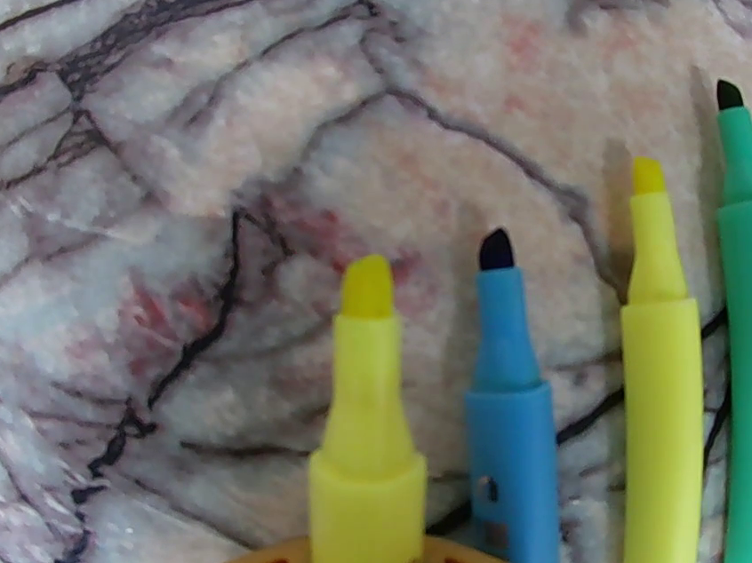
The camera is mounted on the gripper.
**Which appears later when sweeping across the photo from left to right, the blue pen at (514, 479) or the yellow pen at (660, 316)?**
the yellow pen

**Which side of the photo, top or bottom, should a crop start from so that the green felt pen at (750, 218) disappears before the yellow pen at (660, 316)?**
top

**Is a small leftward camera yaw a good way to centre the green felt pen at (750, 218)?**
no

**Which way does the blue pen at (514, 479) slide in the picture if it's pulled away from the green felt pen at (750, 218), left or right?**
left

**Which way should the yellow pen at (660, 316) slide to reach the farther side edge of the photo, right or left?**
left

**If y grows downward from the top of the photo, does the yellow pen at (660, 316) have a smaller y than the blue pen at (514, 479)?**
yes

